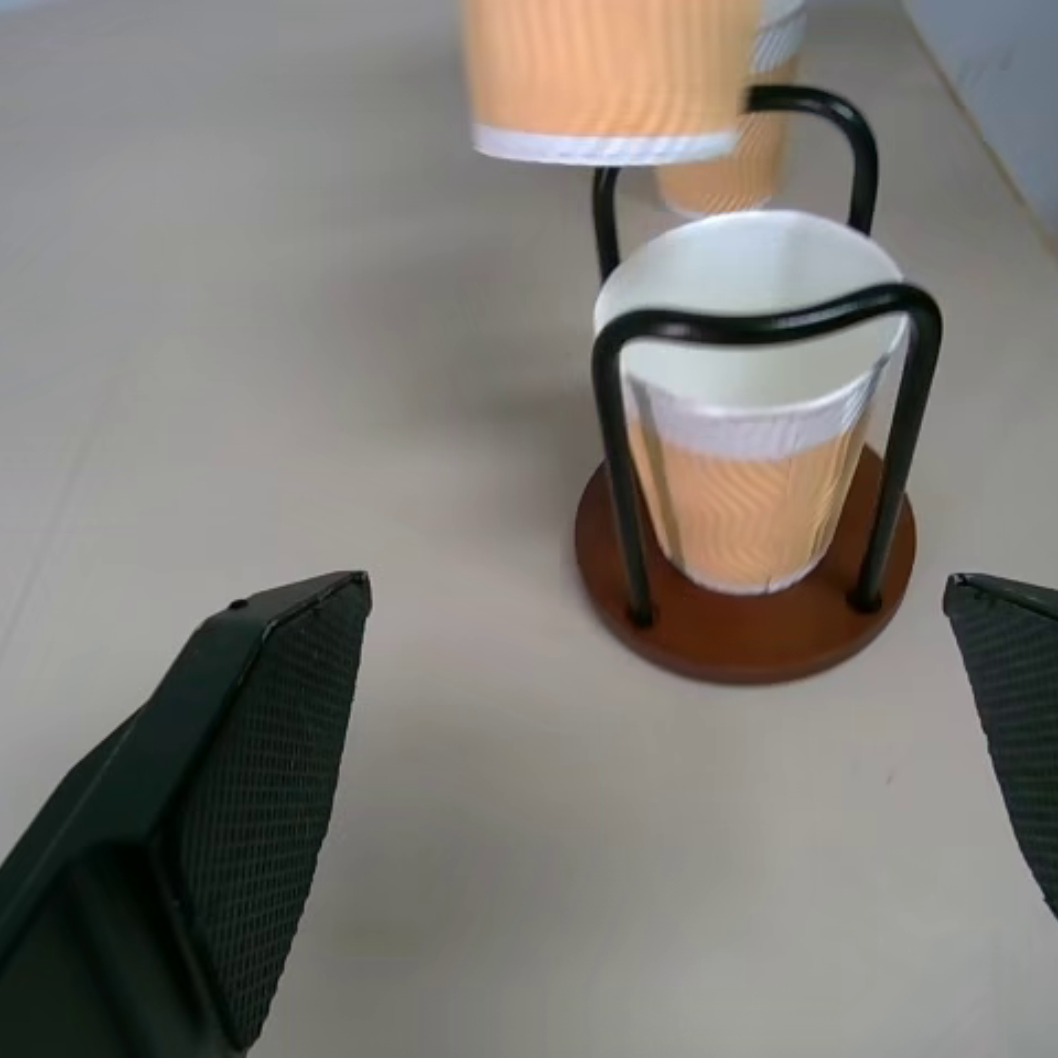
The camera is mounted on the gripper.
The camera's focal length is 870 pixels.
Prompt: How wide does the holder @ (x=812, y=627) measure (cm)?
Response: about 7.4cm

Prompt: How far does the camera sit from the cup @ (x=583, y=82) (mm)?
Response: about 157mm

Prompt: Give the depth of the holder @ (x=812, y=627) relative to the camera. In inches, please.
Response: about 9.9in

